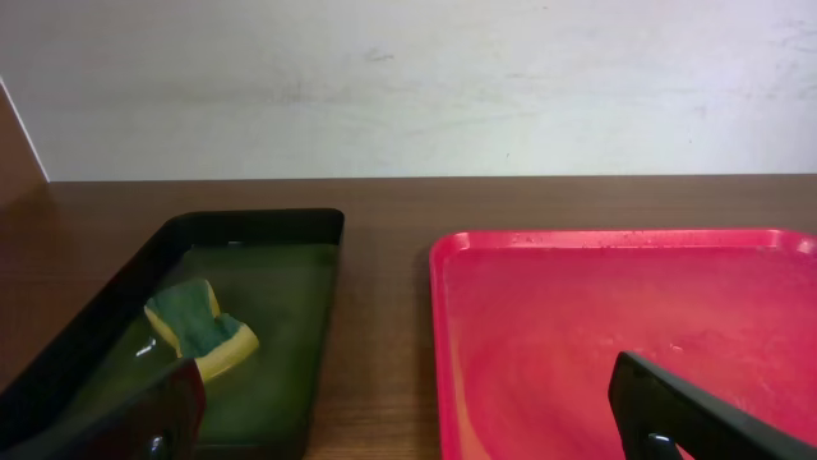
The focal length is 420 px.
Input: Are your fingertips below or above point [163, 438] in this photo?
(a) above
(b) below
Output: (a) above
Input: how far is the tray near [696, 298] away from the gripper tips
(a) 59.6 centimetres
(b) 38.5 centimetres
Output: (b) 38.5 centimetres
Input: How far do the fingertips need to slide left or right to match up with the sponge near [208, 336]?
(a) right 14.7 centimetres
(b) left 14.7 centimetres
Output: (b) left 14.7 centimetres
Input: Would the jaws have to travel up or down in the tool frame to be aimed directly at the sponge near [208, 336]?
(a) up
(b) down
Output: (b) down
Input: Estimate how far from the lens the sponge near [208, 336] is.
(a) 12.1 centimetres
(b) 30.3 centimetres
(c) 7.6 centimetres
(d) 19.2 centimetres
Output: (b) 30.3 centimetres
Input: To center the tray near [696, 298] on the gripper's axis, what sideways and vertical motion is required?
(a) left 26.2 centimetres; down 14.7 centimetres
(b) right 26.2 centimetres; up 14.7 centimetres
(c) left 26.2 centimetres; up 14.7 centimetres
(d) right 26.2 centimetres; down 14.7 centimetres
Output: (d) right 26.2 centimetres; down 14.7 centimetres
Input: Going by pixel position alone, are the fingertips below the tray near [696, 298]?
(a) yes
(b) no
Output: (a) yes
